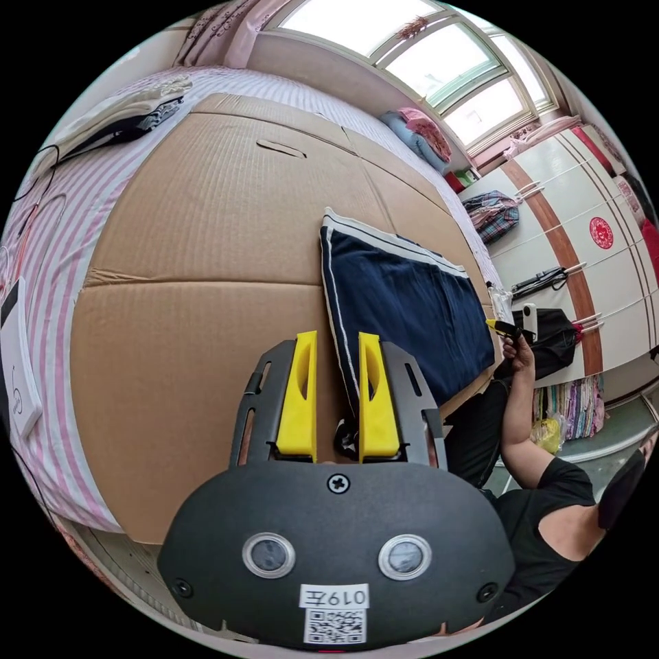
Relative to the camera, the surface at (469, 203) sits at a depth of 224.7 centimetres.
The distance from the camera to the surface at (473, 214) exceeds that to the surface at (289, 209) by 183.7 centimetres.
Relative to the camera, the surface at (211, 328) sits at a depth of 23.0 centimetres.
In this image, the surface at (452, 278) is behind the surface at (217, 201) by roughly 36.5 centimetres.
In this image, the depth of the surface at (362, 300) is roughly 35.7 centimetres.
